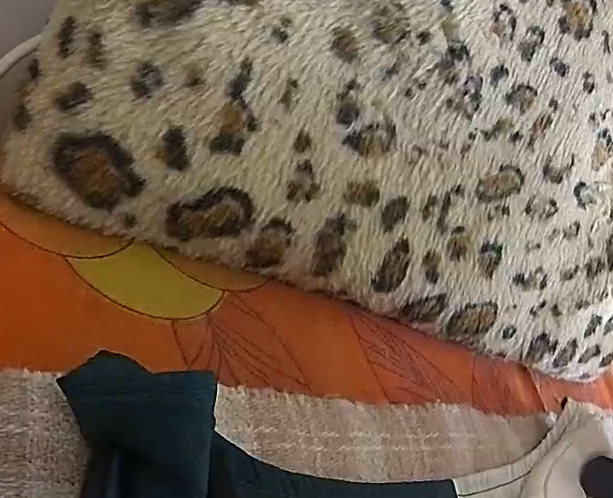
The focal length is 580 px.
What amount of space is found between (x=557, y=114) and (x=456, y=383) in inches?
4.69

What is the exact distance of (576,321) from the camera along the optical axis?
0.28m

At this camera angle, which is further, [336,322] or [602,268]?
[602,268]

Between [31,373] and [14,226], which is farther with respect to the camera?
[14,226]

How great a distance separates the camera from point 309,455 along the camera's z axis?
15.6 cm

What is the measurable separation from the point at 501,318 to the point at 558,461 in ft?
0.23

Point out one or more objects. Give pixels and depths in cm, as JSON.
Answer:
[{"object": "leopard-print cushion", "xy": [404, 21], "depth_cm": 17.1}]

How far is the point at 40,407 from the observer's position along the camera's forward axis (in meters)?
0.12

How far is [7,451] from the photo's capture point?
10.7 cm

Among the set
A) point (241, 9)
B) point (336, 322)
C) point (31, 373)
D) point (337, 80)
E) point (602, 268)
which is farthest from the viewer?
point (602, 268)

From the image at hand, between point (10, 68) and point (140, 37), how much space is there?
5.8 cm

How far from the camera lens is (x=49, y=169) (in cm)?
15.1

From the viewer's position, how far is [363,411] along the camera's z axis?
0.599ft

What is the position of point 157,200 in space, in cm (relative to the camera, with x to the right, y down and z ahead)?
(-4.3, -1.4, 16.4)

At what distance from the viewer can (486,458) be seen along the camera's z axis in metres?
0.21

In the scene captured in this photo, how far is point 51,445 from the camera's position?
11.4 cm

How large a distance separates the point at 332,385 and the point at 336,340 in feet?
0.07

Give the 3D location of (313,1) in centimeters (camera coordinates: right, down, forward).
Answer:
(0.5, -7.2, 15.9)
